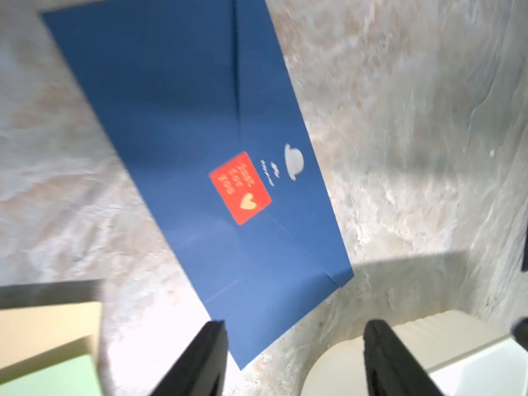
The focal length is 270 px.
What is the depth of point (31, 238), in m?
0.128
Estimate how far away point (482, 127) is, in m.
0.289
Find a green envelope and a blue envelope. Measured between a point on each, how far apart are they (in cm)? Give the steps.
Green envelope: at (62, 389), depth ≈ 13.6 cm
Blue envelope: at (171, 52), depth ≈ 14.4 cm
Offset in the image plane ≈ 17.3 cm
Depth offset = 14.4 - 13.6 = 0.8 cm
Distance = √(offset in the image plane² + depth offset²) = √(17.3² + 0.8²) = 17.3 cm
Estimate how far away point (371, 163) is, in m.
0.222
